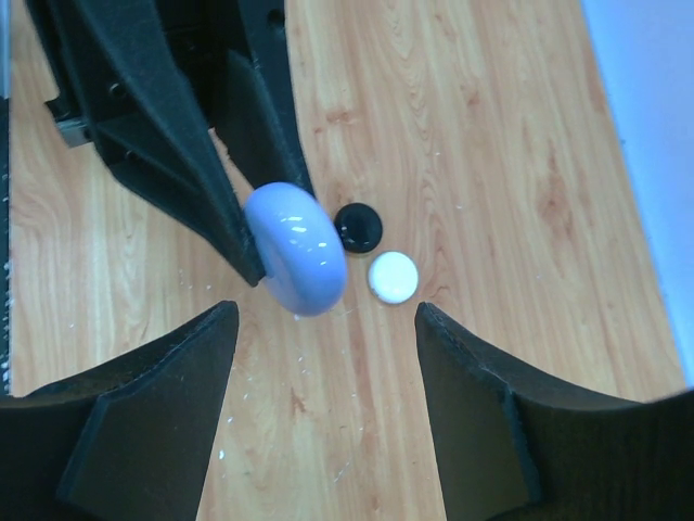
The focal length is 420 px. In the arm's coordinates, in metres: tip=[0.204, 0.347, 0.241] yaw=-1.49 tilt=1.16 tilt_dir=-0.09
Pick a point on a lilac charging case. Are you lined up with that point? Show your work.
Lilac charging case: pixel (297, 239)
Going straight down, the gripper lands at: (325, 313)
Offset right in the picture: about -0.016 m
Offset up in the picture: about 0.019 m
Picture right, in the arm's axes = (cos(yaw), sin(yaw)) = (cos(-1.49), sin(-1.49)) = (0.081, -0.997)
Picture up, in the arm's axes = (-sin(yaw), cos(yaw)) = (0.997, 0.081)
Move = offset right * picture right + offset up * picture up = -0.016 * (0.081, -0.997) + 0.019 * (0.997, 0.081) = (0.018, 0.017) m
Goal = tip + move = (0.204, 0.347) + (0.018, 0.017) = (0.222, 0.364) m
Length of the move = sqrt(0.018^2 + 0.017^2) = 0.025 m
Lined up (within 0.02 m)? 0.025 >= 0.02, so no
